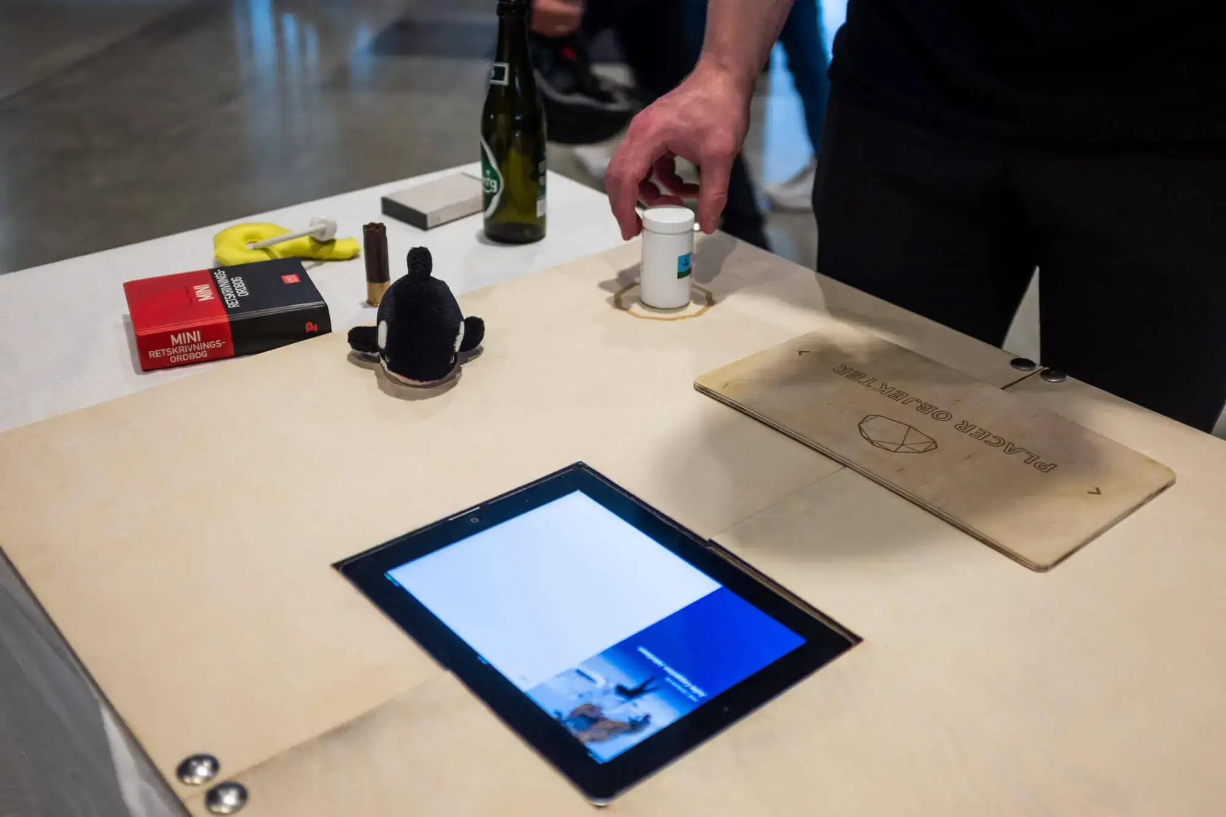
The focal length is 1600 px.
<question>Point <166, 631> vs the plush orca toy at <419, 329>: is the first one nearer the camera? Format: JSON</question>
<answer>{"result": true}</answer>
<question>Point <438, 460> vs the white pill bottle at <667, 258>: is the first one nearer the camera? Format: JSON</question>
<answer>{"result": true}</answer>
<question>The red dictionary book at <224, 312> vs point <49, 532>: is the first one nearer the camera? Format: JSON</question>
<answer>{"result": false}</answer>
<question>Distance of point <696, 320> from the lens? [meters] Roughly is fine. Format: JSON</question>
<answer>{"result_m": 1.02}</answer>
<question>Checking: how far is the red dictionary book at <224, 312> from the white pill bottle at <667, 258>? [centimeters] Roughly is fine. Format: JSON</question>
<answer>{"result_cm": 27}</answer>
